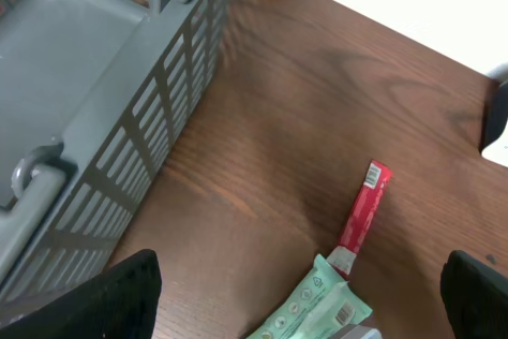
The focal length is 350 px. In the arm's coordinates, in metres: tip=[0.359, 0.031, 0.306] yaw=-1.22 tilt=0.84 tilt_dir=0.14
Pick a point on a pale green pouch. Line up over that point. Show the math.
Pale green pouch: at (323, 307)
Going straight down, the gripper lands at: (230, 276)
Gap right in the picture ≈ 0.098 m
Gap up in the picture ≈ -0.030 m
Picture right, in the arm's axes = (cos(yaw), sin(yaw)) = (cos(-1.22), sin(-1.22)) = (0.344, -0.939)
Picture up, in the arm's axes = (-sin(yaw), cos(yaw)) = (0.939, 0.344)
Move = gap right * picture right + gap up * picture up = 0.098 * (0.344, -0.939) + (-0.030) * (0.939, 0.344) = (0.006, -0.102) m
Target = tip + move = (0.359, 0.031) + (0.006, -0.102) = (0.365, -0.071) m
Distance to move = sqrt(0.006^2 + (-0.102)^2) = 0.102 m
Already lined up (within 0.02 m)? 0.102 >= 0.02, so no
